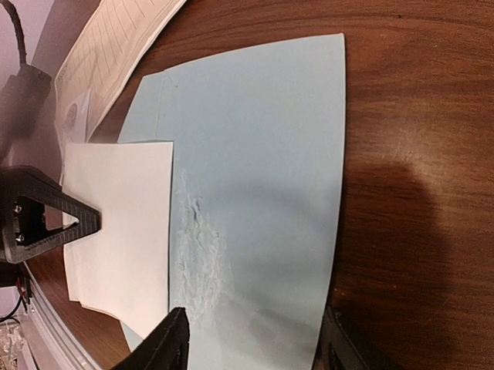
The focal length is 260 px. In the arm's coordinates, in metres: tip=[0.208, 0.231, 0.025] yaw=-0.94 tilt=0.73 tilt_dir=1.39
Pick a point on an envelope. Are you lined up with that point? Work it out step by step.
Envelope: pixel (262, 154)
Where the gripper would land if lowered straight down: (273, 309)
Offset right in the image: about -0.003 m
Offset up in the image: about 0.069 m
Image right, in the arm's axes = (cos(yaw), sin(yaw)) = (cos(-0.94), sin(-0.94)) = (0.590, -0.808)
Image up, in the arm's axes = (-sin(yaw), cos(yaw)) = (0.808, 0.590)
Move = offset right * image right + offset up * image up = -0.003 * (0.590, -0.808) + 0.069 * (0.808, 0.590) = (0.054, 0.043) m
Goal = tip + move = (0.208, 0.231) + (0.054, 0.043) = (0.262, 0.274) m
Length of the move = sqrt(0.054^2 + 0.043^2) = 0.069 m
Lined up (within 0.02 m)? 0.069 >= 0.02, so no
